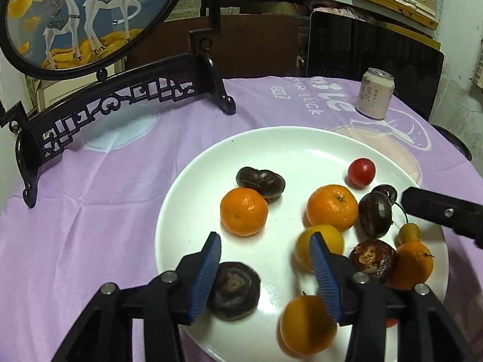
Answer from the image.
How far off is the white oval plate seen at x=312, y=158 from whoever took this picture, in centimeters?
24.4 centimeters
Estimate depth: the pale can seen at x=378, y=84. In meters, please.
0.318 meters
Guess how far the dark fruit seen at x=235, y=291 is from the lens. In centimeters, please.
12.1 centimeters
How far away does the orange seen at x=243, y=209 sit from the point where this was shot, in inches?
6.2 inches
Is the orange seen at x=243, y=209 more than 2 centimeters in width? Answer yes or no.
yes
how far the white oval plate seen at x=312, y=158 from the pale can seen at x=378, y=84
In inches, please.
8.7 inches
